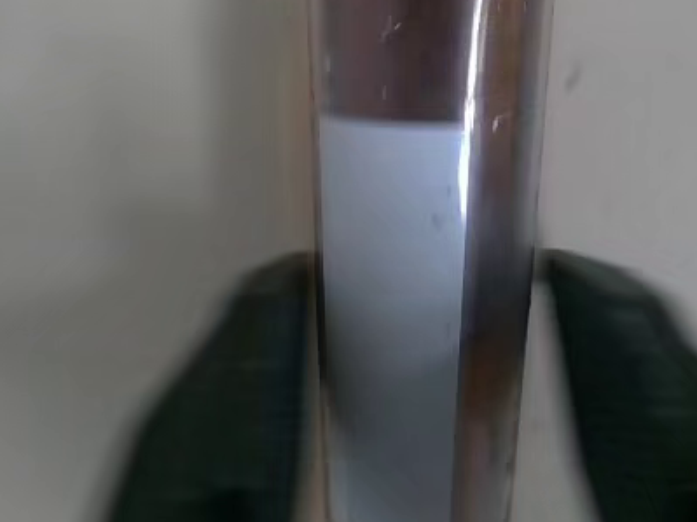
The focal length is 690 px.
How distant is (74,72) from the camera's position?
3.99 inches

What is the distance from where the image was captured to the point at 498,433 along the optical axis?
0.313 feet

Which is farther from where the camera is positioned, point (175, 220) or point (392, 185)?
point (175, 220)

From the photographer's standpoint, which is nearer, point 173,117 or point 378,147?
point 378,147

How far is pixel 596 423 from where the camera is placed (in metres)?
0.08

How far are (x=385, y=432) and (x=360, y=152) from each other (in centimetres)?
3.7

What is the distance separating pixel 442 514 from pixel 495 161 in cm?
4.9

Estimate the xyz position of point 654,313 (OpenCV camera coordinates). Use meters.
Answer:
(0.035, 0.006, 0.079)

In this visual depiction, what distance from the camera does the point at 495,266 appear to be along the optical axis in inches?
3.31

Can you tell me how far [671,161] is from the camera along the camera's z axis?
0.10 m

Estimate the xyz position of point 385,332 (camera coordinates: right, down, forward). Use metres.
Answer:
(0.005, 0.009, 0.086)

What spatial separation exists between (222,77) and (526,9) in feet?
0.15

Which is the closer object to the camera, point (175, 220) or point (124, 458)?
point (124, 458)

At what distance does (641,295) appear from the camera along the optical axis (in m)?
0.08

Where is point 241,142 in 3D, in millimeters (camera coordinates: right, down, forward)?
(-16, -18, 101)

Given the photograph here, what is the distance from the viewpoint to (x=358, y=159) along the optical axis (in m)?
0.08

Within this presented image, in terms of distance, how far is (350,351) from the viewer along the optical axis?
8.9cm

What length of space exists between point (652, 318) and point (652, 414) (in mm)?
13

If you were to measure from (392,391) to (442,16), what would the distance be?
4.6 centimetres

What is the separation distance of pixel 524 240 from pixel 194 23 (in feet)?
0.18

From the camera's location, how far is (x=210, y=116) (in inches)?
3.98
